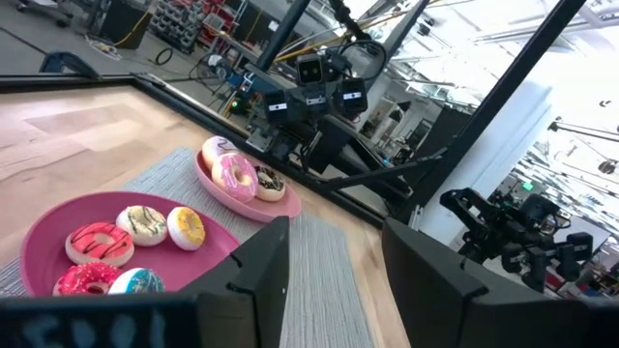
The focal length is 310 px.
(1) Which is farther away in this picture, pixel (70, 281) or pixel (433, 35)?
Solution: Pixel (433, 35)
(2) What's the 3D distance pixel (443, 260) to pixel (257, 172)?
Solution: 497 millimetres
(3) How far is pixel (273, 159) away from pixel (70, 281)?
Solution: 508 millimetres
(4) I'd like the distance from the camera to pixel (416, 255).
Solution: 82 millimetres
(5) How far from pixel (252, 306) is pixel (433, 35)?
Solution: 4967 millimetres
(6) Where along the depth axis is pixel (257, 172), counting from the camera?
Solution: 554 millimetres
